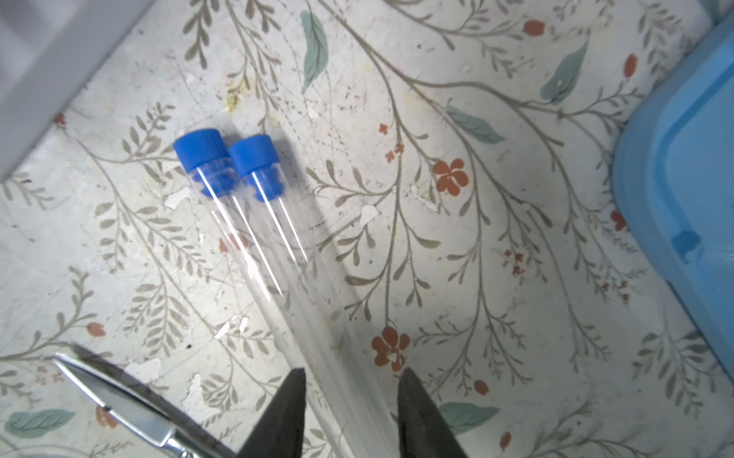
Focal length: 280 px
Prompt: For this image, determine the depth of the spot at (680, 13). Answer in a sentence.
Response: The spot at (680, 13) sits about 13.2 cm away.

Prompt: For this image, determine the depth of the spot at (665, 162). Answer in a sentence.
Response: The spot at (665, 162) sits about 13.3 cm away.

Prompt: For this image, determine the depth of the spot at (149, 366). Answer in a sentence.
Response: The spot at (149, 366) sits about 10.7 cm away.

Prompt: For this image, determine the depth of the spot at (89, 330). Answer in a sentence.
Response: The spot at (89, 330) sits about 10.1 cm away.

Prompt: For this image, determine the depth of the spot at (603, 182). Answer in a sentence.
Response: The spot at (603, 182) sits about 13.5 cm away.

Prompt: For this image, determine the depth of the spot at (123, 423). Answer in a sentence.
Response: The spot at (123, 423) sits about 10.1 cm away.

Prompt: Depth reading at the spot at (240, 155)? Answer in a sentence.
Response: The camera is 9.4 cm from the spot at (240, 155).

